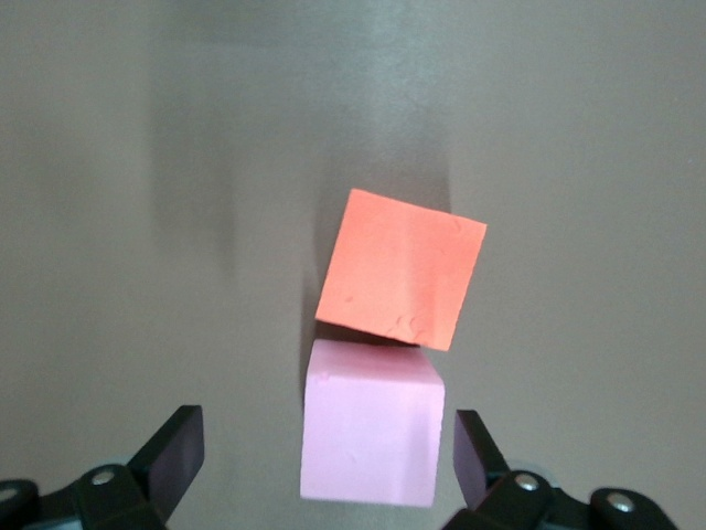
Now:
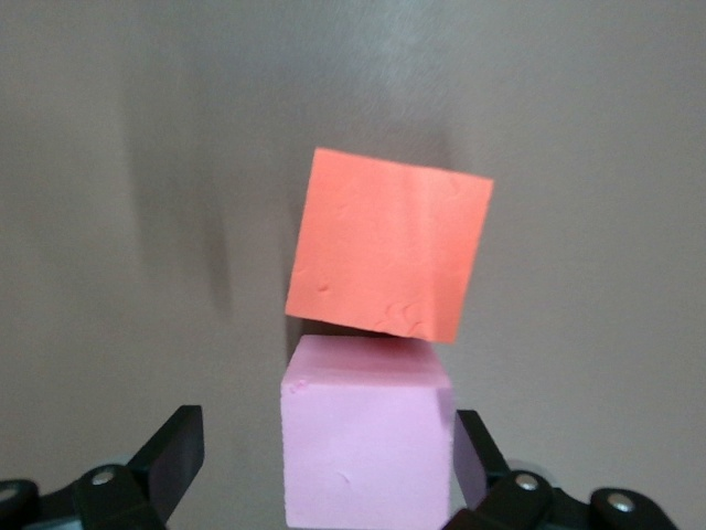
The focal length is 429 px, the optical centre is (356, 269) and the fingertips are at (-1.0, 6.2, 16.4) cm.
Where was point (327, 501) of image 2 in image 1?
[336, 476]
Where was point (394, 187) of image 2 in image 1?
[410, 223]
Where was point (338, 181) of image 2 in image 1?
[367, 215]
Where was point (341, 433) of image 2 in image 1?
[352, 419]
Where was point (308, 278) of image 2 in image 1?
[337, 291]
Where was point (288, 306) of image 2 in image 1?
[319, 312]
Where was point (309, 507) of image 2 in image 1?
[321, 480]
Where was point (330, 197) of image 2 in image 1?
[359, 227]
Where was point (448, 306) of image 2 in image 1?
[446, 320]
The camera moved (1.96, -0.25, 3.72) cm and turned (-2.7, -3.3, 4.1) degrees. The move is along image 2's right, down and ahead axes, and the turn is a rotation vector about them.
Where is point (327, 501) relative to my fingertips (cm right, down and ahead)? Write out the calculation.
Match in image 1: (336, 476)
Lens distortion: small
Without the rotation = (336, 476) rotated by (2.7, 3.3, -4.1) degrees = (375, 452)
Disparity in y = 452 - 501 = -49 px
Pixels from centre = 452 - 269 = 183 px
Depth = (focal length * move down - pixels from centre * move ahead) / disparity = (429 * (-0.25) - 183 * 3.72) / (-49) = (-107.25 - 680.76) / (-49) = -788.01 / (-49) = 16.1 cm
Right of the camera = (x - centre x) * depth / focal length = (327 - 356) * 16.1 / 429 = -1.1 cm
Down from the camera = (y - centre y) * depth / focal length = (501 - 269) * 16.1 / 429 = 8.7 cm
From the fingertips = (right, down, depth) - fingertips = (-1.1, 8.7, 16.1) - (-1.0, 6.2, 16.4) = (-0.1, 2.5, -0.3) cm
Would the fingertips close on that exact spot? no
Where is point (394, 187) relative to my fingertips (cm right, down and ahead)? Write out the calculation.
Match in image 1: (410, 223)
Lens distortion: small
Without the rotation = (410, 223) rotated by (2.7, 3.3, -4.1) degrees = (432, 197)
Disparity in x = 432 - 394 = 38 px
Pixels from centre = 432 - 356 = 76 px
Depth = (focal length * move right - pixels from centre * move ahead) / disparity = (429 * 1.96 - 76 * 3.72) / 38 = (840.84 - 282.72) / 38 = 558.12 / 38 = 14.7 cm
Right of the camera = (x - centre x) * depth / focal length = (394 - 356) * 14.7 / 429 = 1.3 cm
Down from the camera = (y - centre y) * depth / focal length = (187 - 269) * 14.7 / 429 = -2.8 cm
From the fingertips = (right, down, depth) - fingertips = (1.3, -2.8, 14.7) - (-1.0, 6.2, 16.4) = (2.3, -9.0, -1.7) cm
Would the fingertips close on that exact spot? no
